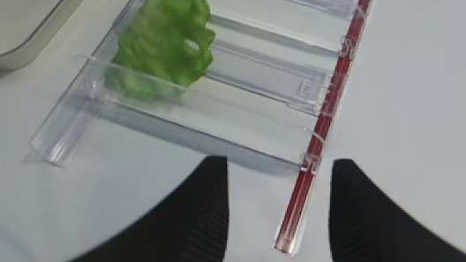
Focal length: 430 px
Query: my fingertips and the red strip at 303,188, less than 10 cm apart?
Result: No.
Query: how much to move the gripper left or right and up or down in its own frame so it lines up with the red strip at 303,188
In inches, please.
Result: right by 0.5, down by 4.0
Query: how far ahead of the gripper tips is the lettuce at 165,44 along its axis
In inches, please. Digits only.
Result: 7.0
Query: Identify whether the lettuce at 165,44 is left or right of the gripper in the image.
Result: left
